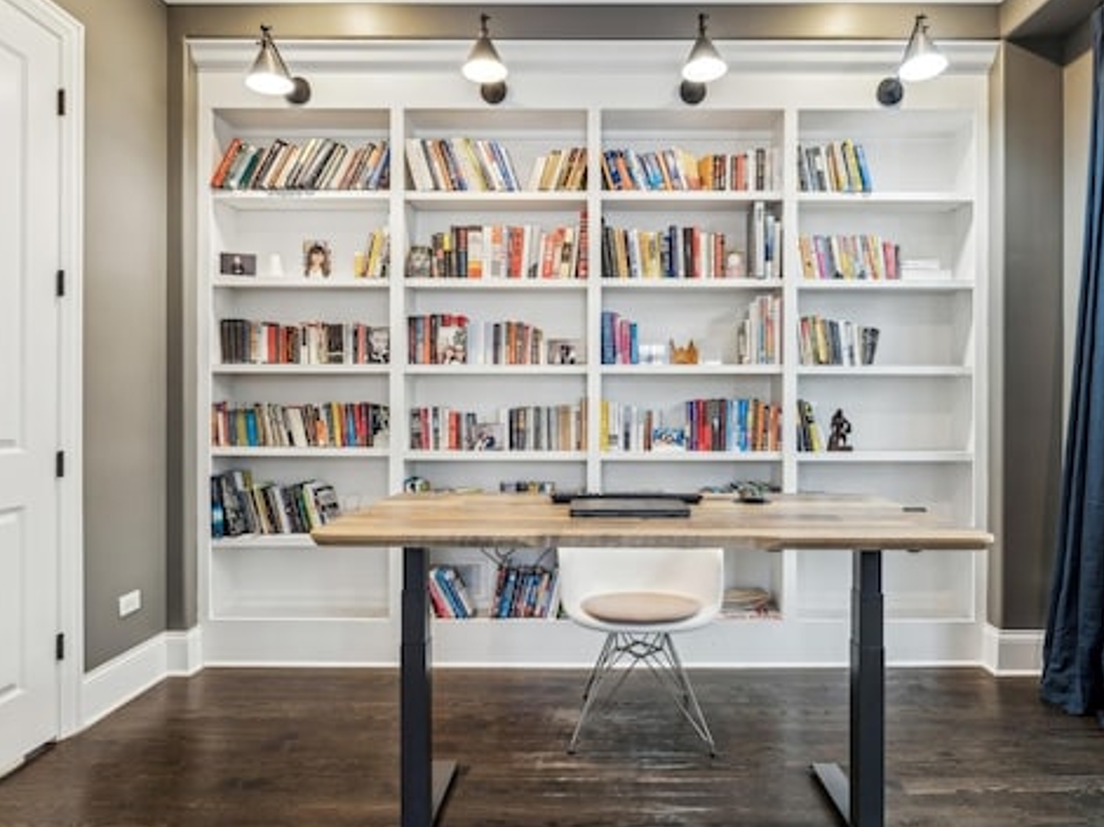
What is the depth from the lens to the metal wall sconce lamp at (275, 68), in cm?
282.2
